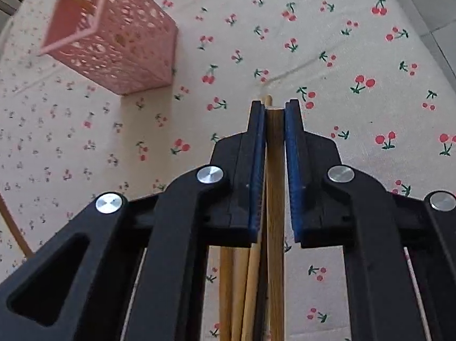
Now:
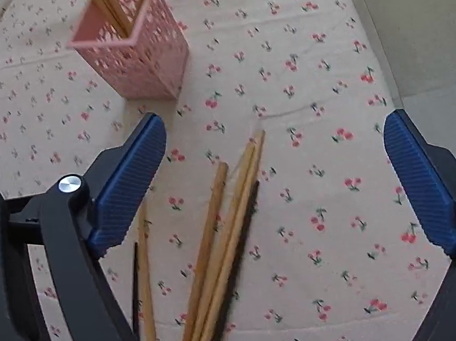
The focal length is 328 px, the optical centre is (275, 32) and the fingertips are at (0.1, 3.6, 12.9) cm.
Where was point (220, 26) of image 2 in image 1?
out of view
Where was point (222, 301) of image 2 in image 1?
[255, 304]
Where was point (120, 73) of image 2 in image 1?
[100, 68]
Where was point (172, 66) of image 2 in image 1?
[158, 48]
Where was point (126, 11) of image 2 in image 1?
[88, 2]
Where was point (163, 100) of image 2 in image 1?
[159, 87]
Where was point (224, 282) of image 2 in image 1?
[253, 283]
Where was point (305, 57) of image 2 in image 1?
[303, 3]
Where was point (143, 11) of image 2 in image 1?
out of view
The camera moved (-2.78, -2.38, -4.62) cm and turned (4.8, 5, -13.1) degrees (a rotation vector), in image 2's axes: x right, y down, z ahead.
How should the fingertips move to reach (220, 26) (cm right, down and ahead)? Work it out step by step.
In image 1: out of view, so can't triangulate
Depth by eye ≈ 36.5 cm
Right of the camera = (x − centre x) × depth / focal length = (220 − 275) × 36.5 / 328 = -6.1 cm
Down from the camera = (y − centre y) × depth / focal length = (26 − 32) × 36.5 / 328 = -0.7 cm
Offset = (right, down, depth) − fingertips = (-6.1, -0.7, 36.5) − (0.1, 3.6, 12.9) = (-6.2, -4.3, 23.6) cm
Between the fingers? no
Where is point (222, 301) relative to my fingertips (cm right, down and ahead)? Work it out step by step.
In image 1: (255, 304)
Lens distortion: too large to triangulate
Depth by eye ≈ 19.0 cm
Right of the camera ≈ -4.2 cm
Down from the camera ≈ 21.3 cm
Offset = (right, down, depth) − fingertips = (-4.2, 21.3, 19.0) − (0.1, 3.6, 12.9) = (-4.3, 17.7, 6.1) cm
Between the fingers? no
